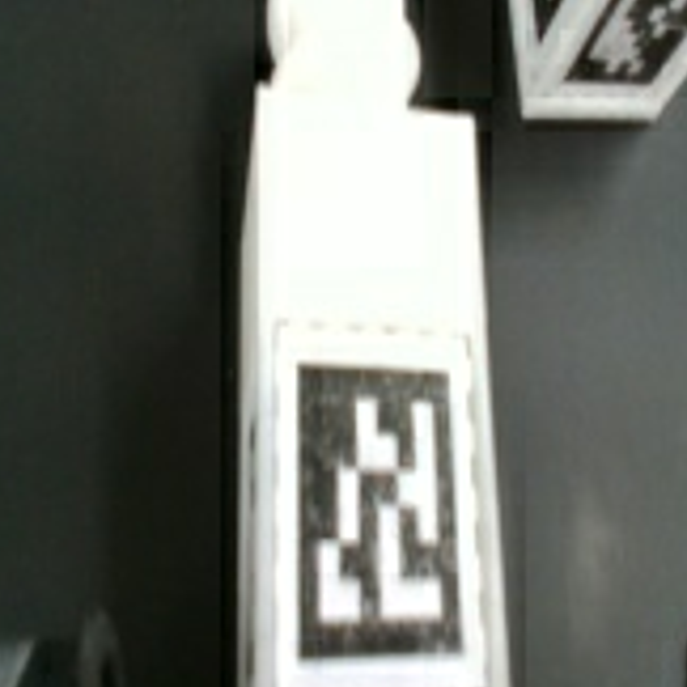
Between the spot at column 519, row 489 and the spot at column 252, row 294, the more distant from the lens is the spot at column 519, row 489.
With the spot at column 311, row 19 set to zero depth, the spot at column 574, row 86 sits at 2.8 centimeters.
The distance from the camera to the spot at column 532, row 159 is 12.9 centimeters.
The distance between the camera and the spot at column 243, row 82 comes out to 11.9 centimeters.
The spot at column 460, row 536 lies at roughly 8.1 centimeters from the camera.
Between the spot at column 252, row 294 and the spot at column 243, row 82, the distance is 3.8 centimeters.
